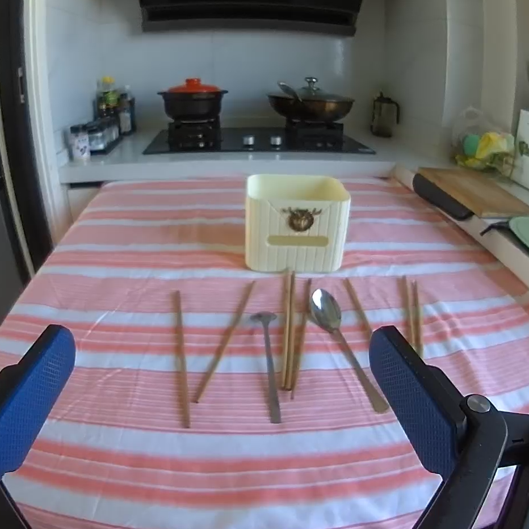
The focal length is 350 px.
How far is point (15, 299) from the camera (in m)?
1.091
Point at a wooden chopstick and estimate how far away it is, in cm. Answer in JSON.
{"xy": [228, 335], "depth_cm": 42.6}
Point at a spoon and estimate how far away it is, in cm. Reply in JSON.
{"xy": [323, 307], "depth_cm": 44.7}
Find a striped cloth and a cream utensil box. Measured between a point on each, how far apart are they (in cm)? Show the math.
Striped cloth: pixel (240, 499), depth ~ 22.9 cm
Cream utensil box: pixel (297, 217), depth ~ 51.2 cm
Difference in the image plane ~ 26.1 cm
Depth difference = 51.2 - 22.9 = 28.3 cm
Straight-line distance = sqrt(difference in the image plane**2 + depth difference**2) = sqrt(26.1**2 + 28.3**2) = 38.5 cm
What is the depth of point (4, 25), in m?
0.701
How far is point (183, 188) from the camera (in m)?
0.911
